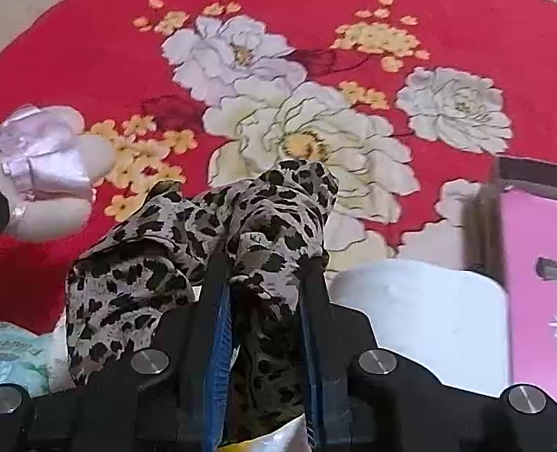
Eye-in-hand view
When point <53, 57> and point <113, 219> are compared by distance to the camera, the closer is point <113, 219>.
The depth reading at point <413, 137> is 37.5 centimetres.
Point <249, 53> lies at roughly 44.2 centimetres from the camera.
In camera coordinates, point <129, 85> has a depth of 39.5 centimetres.
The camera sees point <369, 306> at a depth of 19.1 centimetres.
